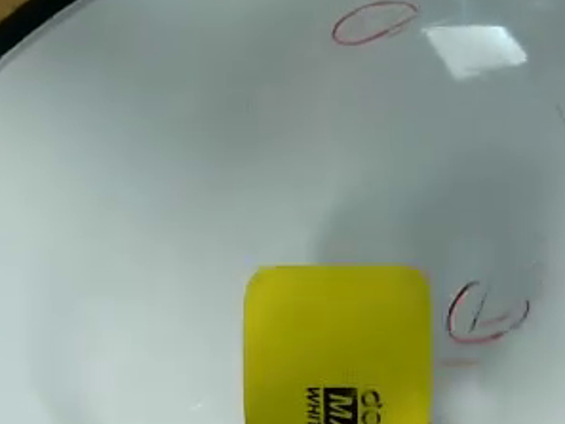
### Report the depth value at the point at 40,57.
9.7 inches

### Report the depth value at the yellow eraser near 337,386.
3.3 inches

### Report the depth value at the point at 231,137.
7.6 inches

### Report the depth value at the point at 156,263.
7.2 inches

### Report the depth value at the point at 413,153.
6.9 inches

